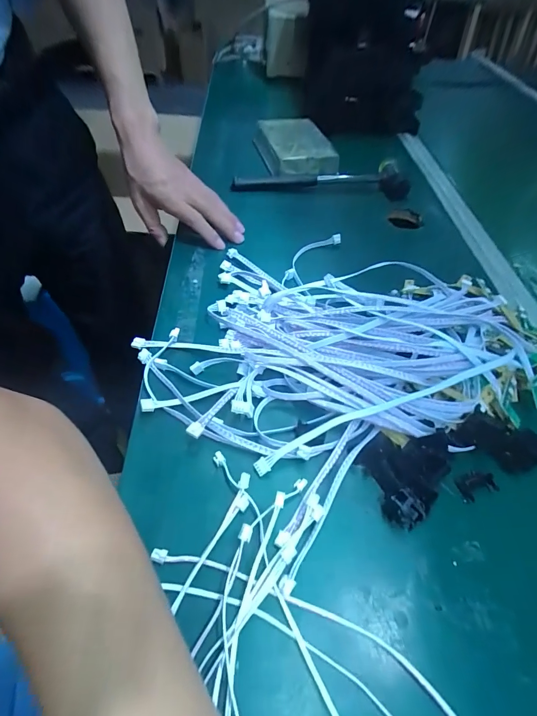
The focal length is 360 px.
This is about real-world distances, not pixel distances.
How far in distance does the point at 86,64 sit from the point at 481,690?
0.69 m

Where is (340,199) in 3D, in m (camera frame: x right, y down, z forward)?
(0.116, -0.254, 0.572)

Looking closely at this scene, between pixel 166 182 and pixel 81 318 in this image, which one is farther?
pixel 81 318

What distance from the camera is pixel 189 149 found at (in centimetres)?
113.3

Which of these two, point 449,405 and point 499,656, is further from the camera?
point 449,405

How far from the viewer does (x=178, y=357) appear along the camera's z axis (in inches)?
13.59

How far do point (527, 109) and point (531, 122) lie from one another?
0.209 ft

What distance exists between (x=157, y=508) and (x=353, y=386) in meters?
0.18

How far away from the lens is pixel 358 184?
570 millimetres

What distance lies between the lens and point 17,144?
39.8 centimetres

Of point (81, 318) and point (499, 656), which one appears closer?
point (499, 656)

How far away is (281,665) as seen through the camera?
0.694 ft

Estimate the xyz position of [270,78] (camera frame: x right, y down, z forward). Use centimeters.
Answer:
(0.4, -72.0, 91.8)

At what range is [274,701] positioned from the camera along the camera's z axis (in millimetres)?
202

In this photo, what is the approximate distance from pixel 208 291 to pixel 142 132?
24.5cm

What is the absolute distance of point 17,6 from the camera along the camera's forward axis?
39.3 centimetres

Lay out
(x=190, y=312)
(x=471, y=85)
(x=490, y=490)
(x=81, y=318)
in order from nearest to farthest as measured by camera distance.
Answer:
1. (x=490, y=490)
2. (x=190, y=312)
3. (x=81, y=318)
4. (x=471, y=85)

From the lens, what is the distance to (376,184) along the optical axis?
571mm

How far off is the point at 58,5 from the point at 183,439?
49.9 cm

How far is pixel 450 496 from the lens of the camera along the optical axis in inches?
10.88

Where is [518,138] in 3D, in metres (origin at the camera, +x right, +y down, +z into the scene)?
(0.945, -0.828, 1.348)

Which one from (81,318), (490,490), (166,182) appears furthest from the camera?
(81,318)

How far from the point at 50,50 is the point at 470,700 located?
72.7cm
